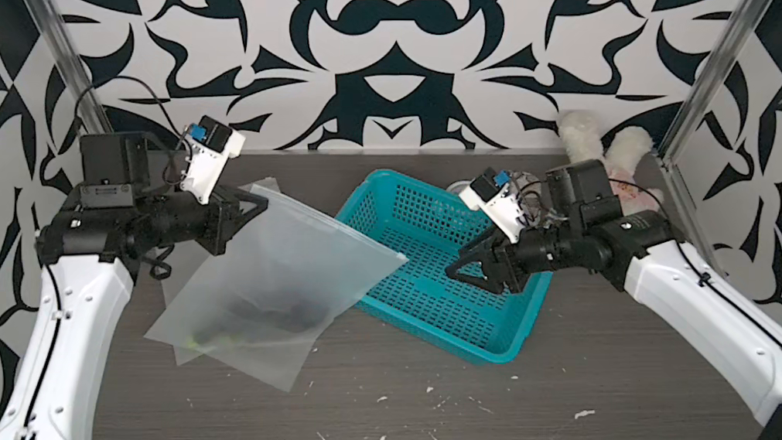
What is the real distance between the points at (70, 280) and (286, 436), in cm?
48.5
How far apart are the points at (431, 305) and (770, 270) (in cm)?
56.3
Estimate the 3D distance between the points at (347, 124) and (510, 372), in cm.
58.5
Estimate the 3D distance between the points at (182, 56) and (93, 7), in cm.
16.3
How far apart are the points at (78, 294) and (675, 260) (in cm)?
53.9
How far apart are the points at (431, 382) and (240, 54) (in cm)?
66.7
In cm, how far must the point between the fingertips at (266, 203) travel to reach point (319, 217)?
7.5
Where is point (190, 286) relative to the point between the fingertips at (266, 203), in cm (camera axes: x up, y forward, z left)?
-11.5, 7.7, 11.9
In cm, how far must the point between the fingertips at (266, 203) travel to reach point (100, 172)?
21.8
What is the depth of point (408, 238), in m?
1.082
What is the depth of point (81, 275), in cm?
49.6
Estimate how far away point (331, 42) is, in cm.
106.6
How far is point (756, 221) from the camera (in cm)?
100.2
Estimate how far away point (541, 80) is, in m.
1.144
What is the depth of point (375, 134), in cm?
123.2
